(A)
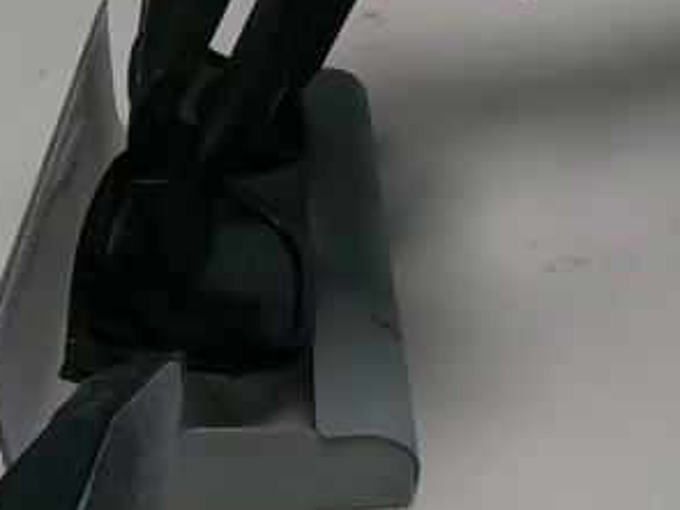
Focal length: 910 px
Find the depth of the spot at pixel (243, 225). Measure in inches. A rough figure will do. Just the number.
9

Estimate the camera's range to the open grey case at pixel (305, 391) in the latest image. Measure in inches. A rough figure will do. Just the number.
8

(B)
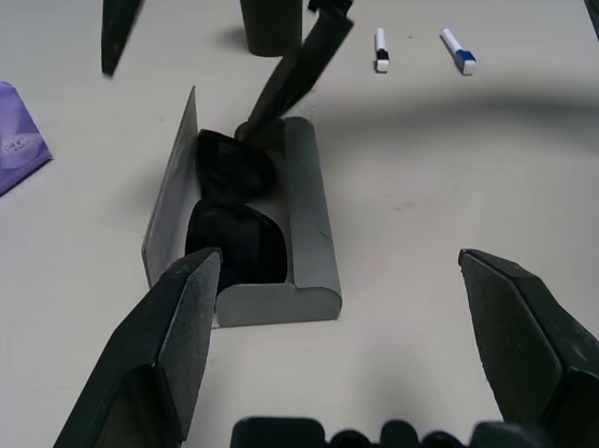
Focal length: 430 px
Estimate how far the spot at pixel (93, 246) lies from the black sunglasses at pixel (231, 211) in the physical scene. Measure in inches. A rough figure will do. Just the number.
4

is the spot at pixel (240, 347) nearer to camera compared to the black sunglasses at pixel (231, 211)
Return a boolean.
true

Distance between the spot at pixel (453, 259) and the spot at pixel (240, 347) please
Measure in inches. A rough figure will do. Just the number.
5

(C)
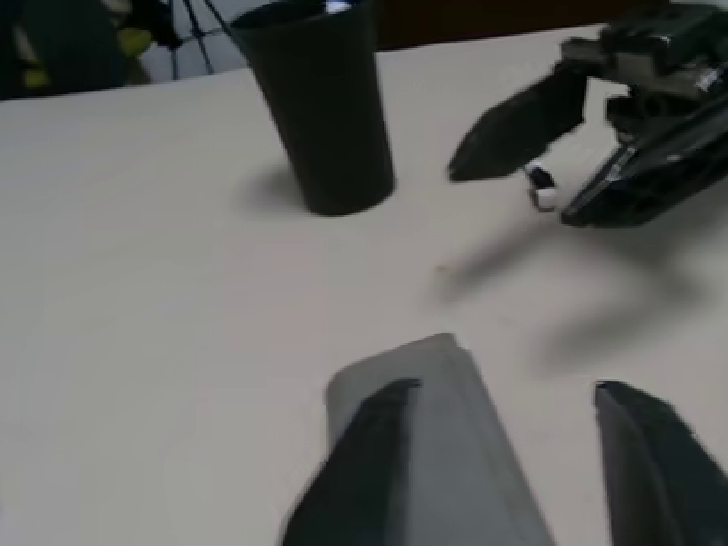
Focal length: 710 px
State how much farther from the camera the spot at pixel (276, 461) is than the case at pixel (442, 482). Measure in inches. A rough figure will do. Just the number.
2

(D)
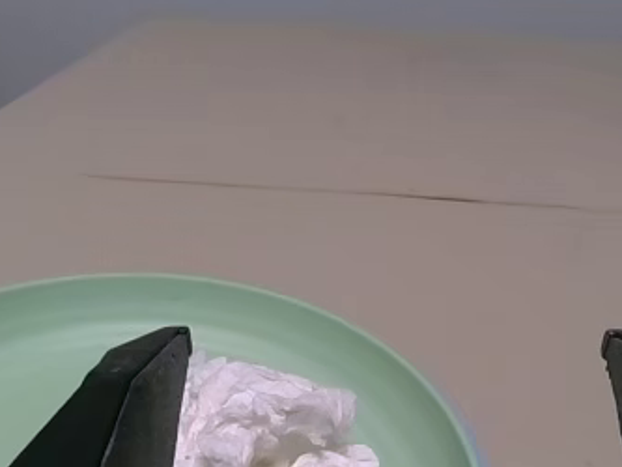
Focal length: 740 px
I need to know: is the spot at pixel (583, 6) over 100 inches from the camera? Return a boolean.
false

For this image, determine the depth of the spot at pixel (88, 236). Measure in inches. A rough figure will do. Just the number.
15

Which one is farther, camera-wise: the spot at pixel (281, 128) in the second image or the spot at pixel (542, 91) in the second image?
spot at pixel (542, 91) in the second image

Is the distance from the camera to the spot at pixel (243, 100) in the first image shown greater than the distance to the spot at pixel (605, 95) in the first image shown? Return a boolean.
false

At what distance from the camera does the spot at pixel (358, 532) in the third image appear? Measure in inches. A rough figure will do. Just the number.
3

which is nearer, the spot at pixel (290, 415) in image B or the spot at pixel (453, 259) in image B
spot at pixel (290, 415) in image B

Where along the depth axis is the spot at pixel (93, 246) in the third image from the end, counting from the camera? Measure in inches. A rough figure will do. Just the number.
10

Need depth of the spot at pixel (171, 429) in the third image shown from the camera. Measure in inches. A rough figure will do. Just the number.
12

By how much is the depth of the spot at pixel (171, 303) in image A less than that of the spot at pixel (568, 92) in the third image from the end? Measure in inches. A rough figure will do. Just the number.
6

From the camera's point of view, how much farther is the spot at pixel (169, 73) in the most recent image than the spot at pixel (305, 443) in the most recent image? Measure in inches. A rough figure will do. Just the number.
20

